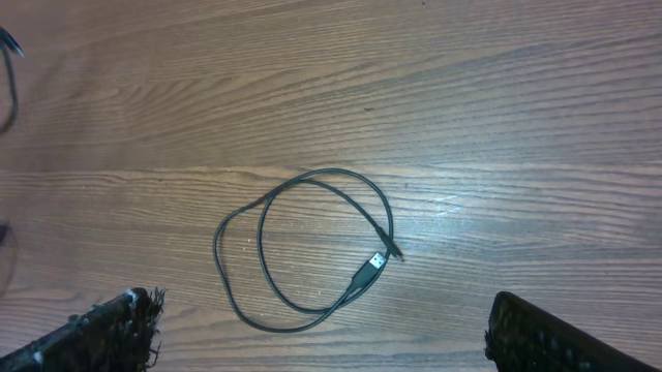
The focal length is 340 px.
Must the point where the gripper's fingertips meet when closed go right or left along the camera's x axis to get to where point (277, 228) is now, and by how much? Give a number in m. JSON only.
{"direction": "left", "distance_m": 0.055}

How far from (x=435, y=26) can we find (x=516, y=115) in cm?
12.9

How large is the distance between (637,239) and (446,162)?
0.540 ft

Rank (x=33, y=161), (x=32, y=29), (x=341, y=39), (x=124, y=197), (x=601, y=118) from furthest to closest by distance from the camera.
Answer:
(x=32, y=29), (x=33, y=161), (x=124, y=197), (x=341, y=39), (x=601, y=118)

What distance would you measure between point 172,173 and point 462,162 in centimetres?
34.3

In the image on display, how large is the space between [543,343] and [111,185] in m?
0.508

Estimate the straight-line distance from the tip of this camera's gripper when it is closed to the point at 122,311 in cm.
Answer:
5.1

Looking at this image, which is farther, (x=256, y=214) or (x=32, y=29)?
(x=32, y=29)

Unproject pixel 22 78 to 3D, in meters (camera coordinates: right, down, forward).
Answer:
(-0.502, -0.175, 0.546)

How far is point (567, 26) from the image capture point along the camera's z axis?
12.66 inches

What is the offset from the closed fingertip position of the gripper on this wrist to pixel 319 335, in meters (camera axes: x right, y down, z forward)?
(-0.009, 0.117, 0.241)

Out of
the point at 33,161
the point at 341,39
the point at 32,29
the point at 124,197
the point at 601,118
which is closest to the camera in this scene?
the point at 601,118

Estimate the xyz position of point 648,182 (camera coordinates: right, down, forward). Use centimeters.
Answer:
(27.0, -0.2, 28.1)

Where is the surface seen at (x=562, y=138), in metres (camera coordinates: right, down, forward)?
(0.215, -0.042, 0.305)

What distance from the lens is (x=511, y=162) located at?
0.314 meters

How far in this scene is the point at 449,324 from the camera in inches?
11.99

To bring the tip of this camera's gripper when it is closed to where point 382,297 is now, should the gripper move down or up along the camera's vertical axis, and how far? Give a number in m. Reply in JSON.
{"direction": "down", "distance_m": 0.075}

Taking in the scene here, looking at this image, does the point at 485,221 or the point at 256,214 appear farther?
the point at 256,214

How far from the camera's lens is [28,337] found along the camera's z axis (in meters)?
0.441

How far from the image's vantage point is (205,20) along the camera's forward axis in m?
0.456

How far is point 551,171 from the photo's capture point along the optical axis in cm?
30.3

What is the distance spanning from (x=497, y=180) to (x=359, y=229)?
14.0cm

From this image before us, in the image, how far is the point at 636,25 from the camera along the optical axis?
30.5cm

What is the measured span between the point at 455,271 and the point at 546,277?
0.245 ft

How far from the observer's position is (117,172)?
0.450 meters

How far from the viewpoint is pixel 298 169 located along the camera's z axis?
0.374 meters

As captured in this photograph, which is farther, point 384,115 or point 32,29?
point 32,29
